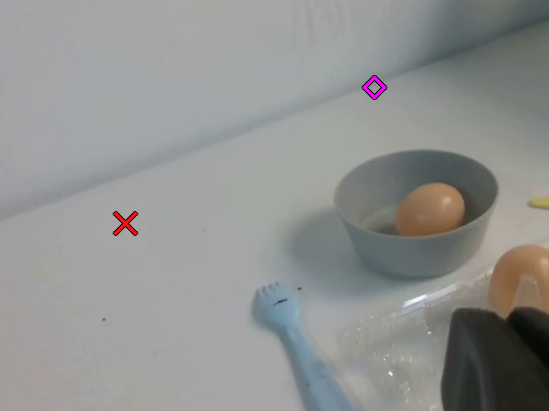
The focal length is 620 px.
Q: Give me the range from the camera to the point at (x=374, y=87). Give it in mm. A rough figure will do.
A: about 800mm
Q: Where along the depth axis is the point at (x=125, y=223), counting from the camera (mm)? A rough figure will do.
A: about 636mm
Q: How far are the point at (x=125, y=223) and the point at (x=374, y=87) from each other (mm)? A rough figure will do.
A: about 364mm
